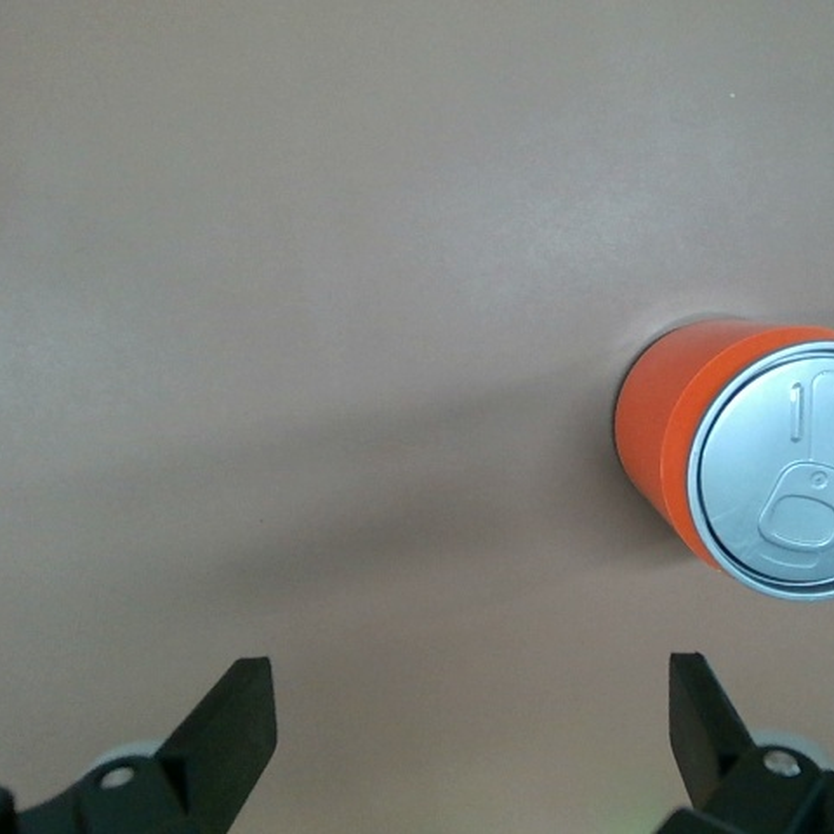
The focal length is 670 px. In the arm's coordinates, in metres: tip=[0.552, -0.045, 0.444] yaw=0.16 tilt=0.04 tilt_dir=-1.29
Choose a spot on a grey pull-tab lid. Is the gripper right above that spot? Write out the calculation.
Grey pull-tab lid: at (819, 456)
Where the gripper would land: (497, 409)
Gap right in the image ≈ 0.203 m
Gap up in the image ≈ -0.004 m
Image right, in the arm's axes = (cos(yaw), sin(yaw)) = (cos(0.16), sin(0.16)) = (0.987, 0.159)
Image up, in the arm's axes = (-sin(yaw), cos(yaw)) = (-0.159, 0.987)
Move = gap right × image right + gap up × image up = 0.203 × (0.987, 0.159) + (-0.004) × (-0.159, 0.987) = (0.201, 0.028) m
New position = tip + move = (0.552, -0.045) + (0.201, 0.028) = (0.753, -0.017) m
Length of the move = √(0.201² + 0.028²) = 0.203 m
Lined up (within 0.02 m)? 0.203 ≥ 0.02, so no
